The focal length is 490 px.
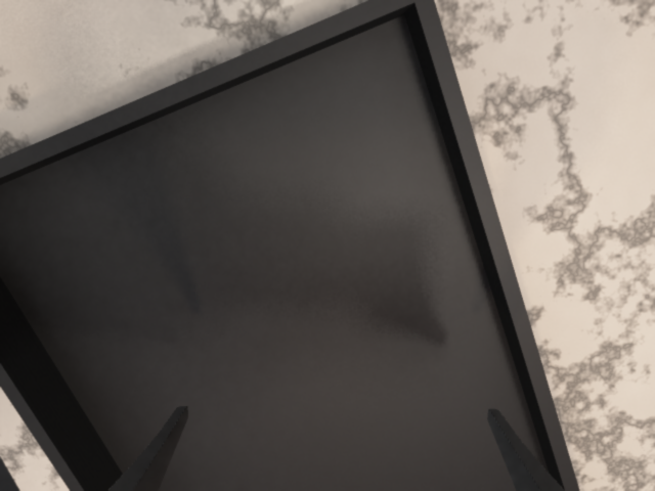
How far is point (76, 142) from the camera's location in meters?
0.163

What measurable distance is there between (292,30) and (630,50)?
0.406 ft

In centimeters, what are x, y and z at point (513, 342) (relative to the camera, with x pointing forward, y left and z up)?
(19.5, -7.5, -3.9)

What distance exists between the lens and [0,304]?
19.9cm

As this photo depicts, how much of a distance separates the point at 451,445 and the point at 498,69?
164 mm

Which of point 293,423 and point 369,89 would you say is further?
point 293,423

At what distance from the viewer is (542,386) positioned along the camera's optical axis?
0.615ft

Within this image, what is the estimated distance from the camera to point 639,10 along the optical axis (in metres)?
0.173

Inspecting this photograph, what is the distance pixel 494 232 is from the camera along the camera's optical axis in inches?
6.69

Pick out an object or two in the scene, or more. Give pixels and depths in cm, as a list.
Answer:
- tray [275,277]: 20.2 cm

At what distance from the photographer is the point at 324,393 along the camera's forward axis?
21.7cm

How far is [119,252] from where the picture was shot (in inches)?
7.85

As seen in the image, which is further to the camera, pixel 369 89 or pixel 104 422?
pixel 104 422

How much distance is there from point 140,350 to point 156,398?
0.081 ft

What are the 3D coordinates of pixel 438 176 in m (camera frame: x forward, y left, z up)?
(0.188, -0.043, 0.027)

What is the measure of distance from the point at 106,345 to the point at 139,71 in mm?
116

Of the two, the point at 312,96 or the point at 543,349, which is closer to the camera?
the point at 312,96

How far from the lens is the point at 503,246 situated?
0.562 feet
